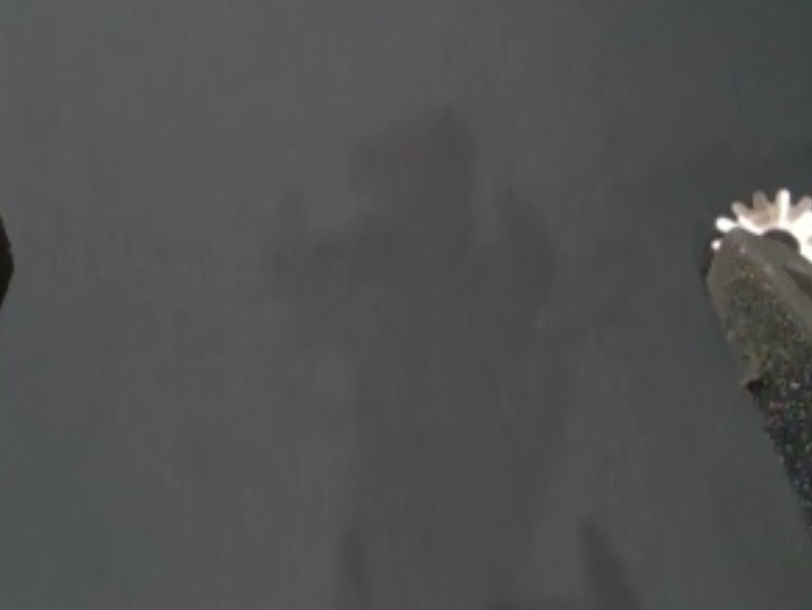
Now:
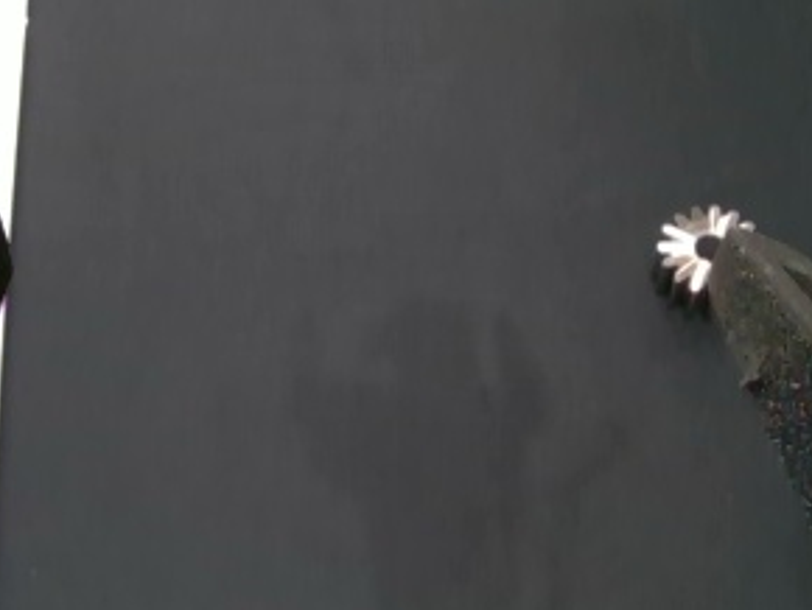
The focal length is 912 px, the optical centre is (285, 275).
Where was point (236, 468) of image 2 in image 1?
[223, 519]
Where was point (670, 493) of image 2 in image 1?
[729, 542]
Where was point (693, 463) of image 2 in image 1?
[755, 503]
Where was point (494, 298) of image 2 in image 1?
[513, 302]
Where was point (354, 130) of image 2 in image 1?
[335, 90]
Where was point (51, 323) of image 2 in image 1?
out of view
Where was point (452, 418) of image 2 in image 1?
[469, 453]
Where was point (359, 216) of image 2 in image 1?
[348, 202]
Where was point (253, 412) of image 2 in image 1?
[238, 451]
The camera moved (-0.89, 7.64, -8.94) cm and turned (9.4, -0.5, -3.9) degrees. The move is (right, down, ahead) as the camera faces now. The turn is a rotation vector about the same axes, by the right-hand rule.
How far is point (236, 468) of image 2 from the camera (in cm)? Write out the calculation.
In image 1: (223, 519)
Lens distortion: small
Without the rotation = (223, 519) rotated by (-9.4, 0.5, 3.9) degrees = (205, 683)
Disparity in y = 683 - 468 = 215 px
Pixels from centre = 683 - 275 = 408 px
Depth = (focal length * move down - pixels from centre * move ahead) / disparity = (912 * 7.64 - 408 * (-8.94)) / 215 = (6967.68 - (-3647.52)) / 215 = 10615.2 / 215 = 49.4 cm
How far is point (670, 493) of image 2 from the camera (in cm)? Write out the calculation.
In image 1: (729, 542)
Lens distortion: small
Without the rotation = (729, 542) rotated by (-9.4, 0.5, 3.9) degrees = (744, 749)
Disparity in y = 749 - 493 = 256 px
Pixels from centre = 749 - 275 = 474 px
Depth = (focal length * move down - pixels from centre * move ahead) / disparity = (912 * 7.64 - 474 * (-8.94)) / 256 = (6967.68 - (-4237.56)) / 256 = 11205.24 / 256 = 43.8 cm
